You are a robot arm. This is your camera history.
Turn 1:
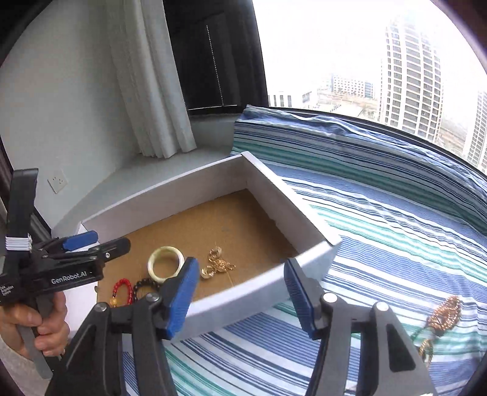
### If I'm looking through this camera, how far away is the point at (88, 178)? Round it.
68 centimetres

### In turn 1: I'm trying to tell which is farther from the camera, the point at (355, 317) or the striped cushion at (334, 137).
the striped cushion at (334, 137)

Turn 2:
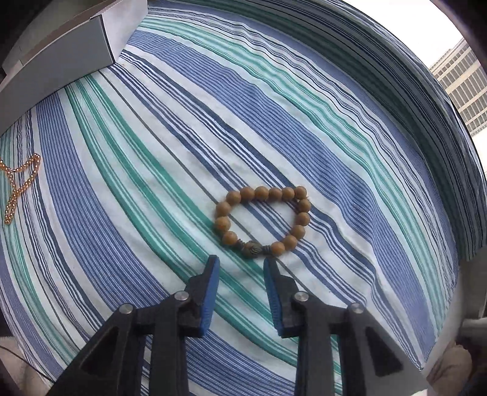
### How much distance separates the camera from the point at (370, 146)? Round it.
19 centimetres

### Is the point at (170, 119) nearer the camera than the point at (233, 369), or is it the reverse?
the point at (233, 369)

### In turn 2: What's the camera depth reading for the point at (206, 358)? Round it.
12 centimetres

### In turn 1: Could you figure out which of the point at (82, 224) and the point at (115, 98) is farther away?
the point at (115, 98)

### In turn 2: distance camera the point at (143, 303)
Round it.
12 centimetres

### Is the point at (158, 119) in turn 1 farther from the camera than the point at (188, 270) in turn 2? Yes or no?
yes

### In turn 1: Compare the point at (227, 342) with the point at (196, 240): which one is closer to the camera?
the point at (227, 342)

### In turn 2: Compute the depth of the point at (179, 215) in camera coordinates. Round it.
14 centimetres

